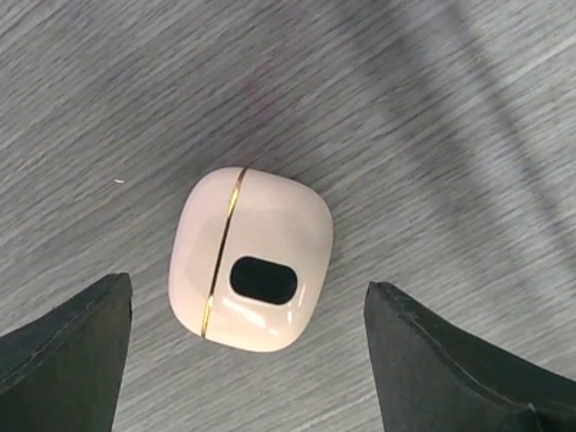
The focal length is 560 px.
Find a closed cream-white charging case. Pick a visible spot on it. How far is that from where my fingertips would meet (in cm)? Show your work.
Where the fingertips would meet: pixel (245, 298), depth ~ 14.9 cm
Closed cream-white charging case: pixel (249, 259), depth ~ 15.5 cm
Forward = object depth - fingertip depth = 15.5 - 14.9 = 0.6 cm
Right of the fingertips ~ 0.1 cm
Down from the fingertips ~ -1.0 cm
Distance = sqrt(forward**2 + right**2 + down**2) = sqrt(0.6**2 + 0.1**2 + (-1.0)**2) = 1.2 cm
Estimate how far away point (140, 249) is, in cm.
18.5
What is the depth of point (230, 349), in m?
0.19
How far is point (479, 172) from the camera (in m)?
0.16
